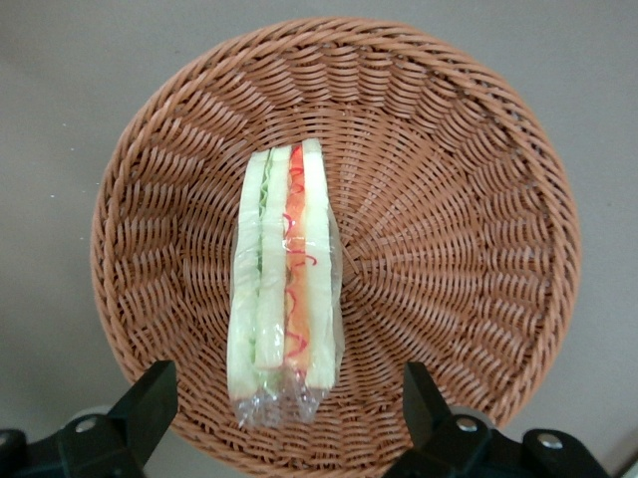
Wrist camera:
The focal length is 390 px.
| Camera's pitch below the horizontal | 80° |
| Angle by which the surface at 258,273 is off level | 46° |
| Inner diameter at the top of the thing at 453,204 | 27.1 cm |
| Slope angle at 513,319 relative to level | 65° |
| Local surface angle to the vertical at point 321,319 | 47° |
